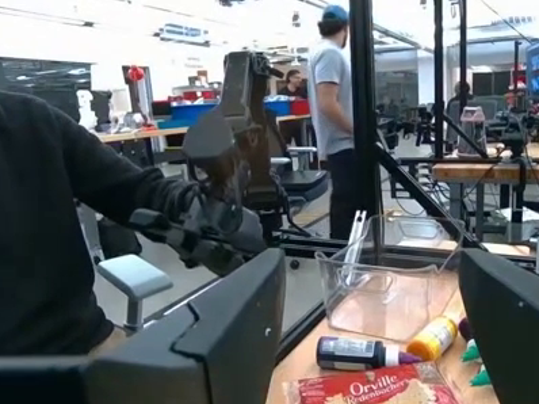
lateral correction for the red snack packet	right
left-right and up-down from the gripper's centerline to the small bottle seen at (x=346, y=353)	left 0.0 centimetres, then down 29.8 centimetres
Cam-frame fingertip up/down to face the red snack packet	down
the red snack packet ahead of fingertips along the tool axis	24.2 centimetres
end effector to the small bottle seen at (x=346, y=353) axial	31.6 centimetres
